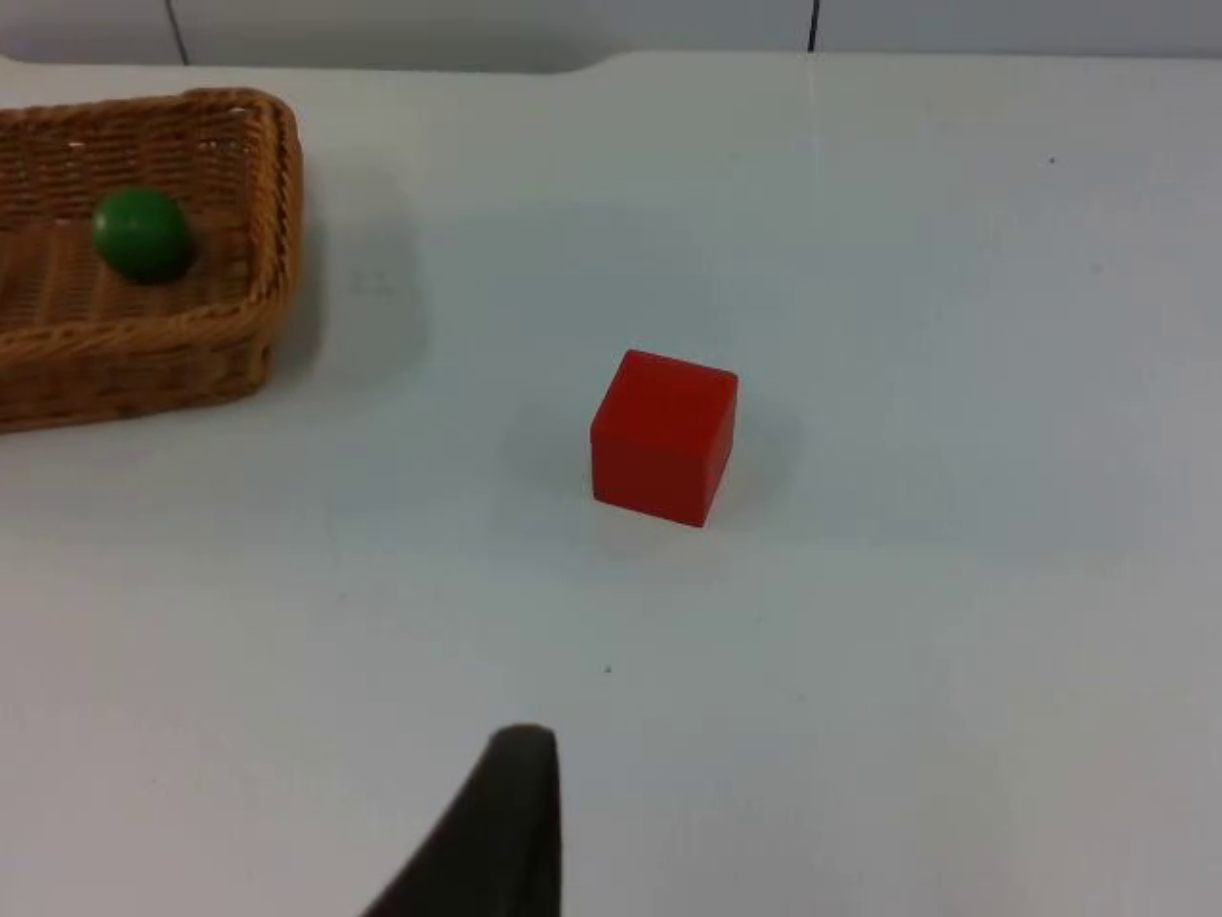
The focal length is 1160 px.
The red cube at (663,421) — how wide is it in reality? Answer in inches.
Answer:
Just about 2.3 in.
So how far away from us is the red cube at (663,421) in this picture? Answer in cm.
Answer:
That's 45.8 cm.
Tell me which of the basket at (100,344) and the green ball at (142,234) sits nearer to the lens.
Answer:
The basket.
